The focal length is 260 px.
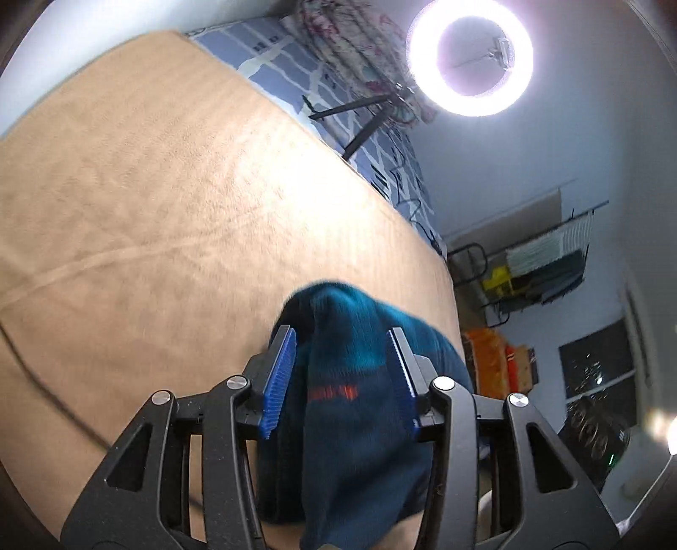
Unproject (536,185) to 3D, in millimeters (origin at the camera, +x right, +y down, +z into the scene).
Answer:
(1769, -759, 1760)

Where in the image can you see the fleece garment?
(351, 405)

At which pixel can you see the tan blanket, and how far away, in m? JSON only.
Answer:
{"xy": [177, 203], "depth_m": 0.194}

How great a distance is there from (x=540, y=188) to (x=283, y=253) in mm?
2517

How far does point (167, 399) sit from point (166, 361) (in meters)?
0.110

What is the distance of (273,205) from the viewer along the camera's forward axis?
28.6cm

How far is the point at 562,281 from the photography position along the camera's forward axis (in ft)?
6.308

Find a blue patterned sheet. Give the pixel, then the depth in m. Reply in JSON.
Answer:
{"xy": [279, 55], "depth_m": 0.487}

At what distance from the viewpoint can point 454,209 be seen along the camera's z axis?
211.9cm

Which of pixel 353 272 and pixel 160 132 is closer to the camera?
pixel 160 132

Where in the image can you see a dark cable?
[59, 404]

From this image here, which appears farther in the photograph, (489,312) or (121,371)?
(489,312)

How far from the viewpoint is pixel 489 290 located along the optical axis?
2329 mm

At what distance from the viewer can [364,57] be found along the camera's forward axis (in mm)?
678

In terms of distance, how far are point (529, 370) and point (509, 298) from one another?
965mm

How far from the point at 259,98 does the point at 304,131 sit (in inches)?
4.02

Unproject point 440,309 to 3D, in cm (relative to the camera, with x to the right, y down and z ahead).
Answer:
(27.3, 10.3, 65.9)

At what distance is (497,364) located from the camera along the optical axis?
1.623 m

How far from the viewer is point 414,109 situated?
89.9cm

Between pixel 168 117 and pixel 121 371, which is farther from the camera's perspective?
pixel 168 117

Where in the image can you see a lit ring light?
(470, 55)

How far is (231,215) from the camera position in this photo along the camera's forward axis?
23.8 cm
